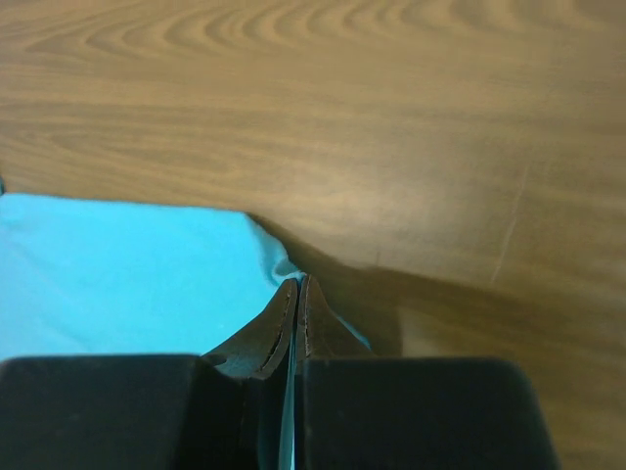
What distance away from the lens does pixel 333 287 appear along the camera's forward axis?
184 mm

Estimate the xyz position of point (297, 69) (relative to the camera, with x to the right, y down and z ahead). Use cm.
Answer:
(-0.8, -8.2, 18.8)

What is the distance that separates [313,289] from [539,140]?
96 millimetres

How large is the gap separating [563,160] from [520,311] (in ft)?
0.18

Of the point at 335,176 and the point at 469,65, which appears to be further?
the point at 335,176

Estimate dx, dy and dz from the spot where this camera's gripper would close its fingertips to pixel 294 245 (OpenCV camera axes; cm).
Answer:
(-0.5, -1.6, 4.5)

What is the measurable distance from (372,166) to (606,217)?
0.09 m

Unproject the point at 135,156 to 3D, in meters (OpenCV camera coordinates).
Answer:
(-0.121, -0.055, 0.258)

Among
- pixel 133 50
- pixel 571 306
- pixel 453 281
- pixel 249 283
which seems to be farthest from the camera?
pixel 133 50

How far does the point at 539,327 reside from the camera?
0.457 feet

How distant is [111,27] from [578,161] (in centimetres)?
29.4

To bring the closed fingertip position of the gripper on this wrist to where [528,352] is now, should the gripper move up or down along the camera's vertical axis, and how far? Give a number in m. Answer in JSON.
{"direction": "down", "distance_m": 0.023}

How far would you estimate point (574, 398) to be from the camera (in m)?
0.14

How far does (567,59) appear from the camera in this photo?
0.13 m

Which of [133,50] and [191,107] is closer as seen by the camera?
[191,107]

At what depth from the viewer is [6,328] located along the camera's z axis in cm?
37.4

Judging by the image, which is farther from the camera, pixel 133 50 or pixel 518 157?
pixel 133 50

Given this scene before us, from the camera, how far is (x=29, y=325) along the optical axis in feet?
1.16

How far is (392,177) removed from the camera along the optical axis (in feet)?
0.54

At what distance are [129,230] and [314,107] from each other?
0.542ft

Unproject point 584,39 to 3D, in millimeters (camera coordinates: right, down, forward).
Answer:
(91, -67, 128)

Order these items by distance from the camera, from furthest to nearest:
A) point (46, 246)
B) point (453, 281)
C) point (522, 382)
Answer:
point (46, 246) → point (453, 281) → point (522, 382)

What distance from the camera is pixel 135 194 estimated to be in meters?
0.26

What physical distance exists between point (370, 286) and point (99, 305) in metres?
0.23

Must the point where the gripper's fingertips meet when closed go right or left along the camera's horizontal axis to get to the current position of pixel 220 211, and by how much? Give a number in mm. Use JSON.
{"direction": "left", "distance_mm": 48}

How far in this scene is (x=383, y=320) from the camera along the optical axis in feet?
0.56

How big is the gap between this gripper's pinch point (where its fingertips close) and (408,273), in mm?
47
